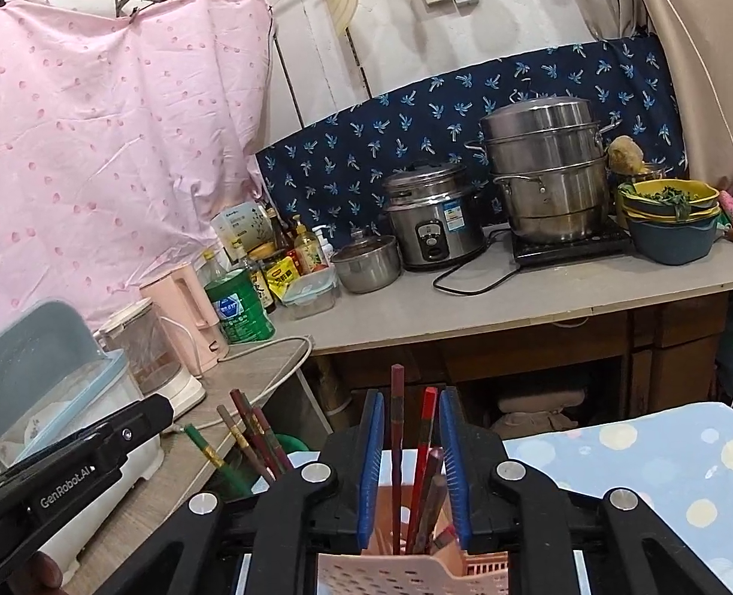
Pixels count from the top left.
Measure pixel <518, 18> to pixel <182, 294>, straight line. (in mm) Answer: approx 1282 millimetres
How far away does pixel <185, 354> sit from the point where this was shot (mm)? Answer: Estimated at 740 millimetres.
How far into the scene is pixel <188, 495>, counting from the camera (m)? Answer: I'd estimate 0.426 metres.
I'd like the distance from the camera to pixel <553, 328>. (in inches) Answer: Roughly 27.3 inches from the viewpoint.
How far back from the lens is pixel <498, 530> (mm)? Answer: Around 60 millimetres.
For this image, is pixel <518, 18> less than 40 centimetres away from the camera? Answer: Nope.
